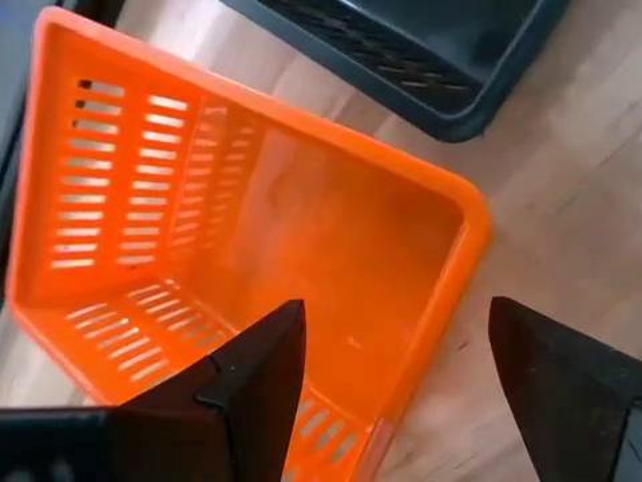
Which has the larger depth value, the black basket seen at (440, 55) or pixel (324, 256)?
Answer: pixel (324, 256)
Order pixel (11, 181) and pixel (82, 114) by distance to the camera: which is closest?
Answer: pixel (82, 114)
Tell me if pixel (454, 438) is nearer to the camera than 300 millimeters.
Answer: yes
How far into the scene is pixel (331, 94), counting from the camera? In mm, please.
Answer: 158
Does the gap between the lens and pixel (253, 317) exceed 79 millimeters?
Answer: yes
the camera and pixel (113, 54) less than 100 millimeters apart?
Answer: no
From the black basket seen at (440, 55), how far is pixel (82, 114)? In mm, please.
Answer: 124
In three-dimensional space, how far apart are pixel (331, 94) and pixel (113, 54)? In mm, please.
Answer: 74
